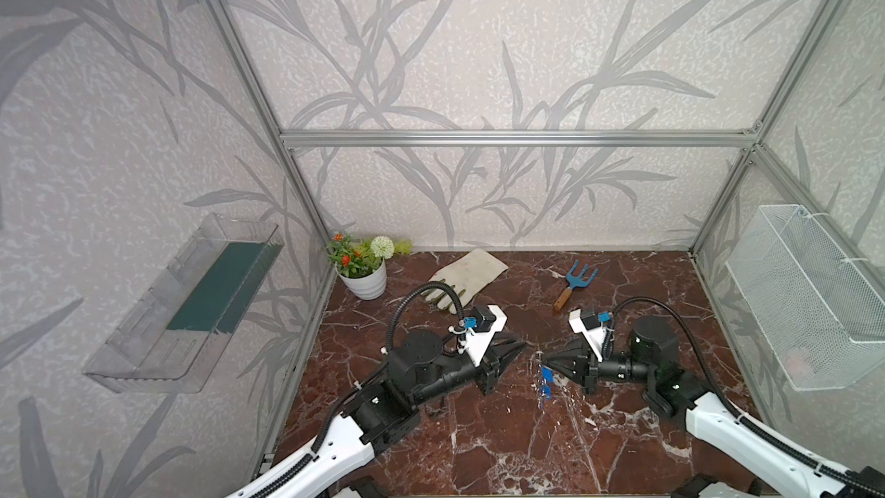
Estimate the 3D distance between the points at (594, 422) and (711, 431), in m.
0.371
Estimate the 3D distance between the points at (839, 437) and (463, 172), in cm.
104.6
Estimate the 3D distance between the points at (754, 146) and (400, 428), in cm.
105.2
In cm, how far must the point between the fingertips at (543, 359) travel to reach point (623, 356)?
14.4
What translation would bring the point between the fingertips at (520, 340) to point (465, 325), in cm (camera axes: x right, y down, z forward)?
-8.4, -3.9, -12.0
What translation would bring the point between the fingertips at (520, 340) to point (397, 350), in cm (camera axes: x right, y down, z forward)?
-17.2, -0.9, -15.3
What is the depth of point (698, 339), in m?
1.034
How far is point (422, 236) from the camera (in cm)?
125.5
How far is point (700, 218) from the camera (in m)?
1.204
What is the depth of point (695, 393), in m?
0.582
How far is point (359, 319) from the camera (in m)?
1.076
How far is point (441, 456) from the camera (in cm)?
83.6
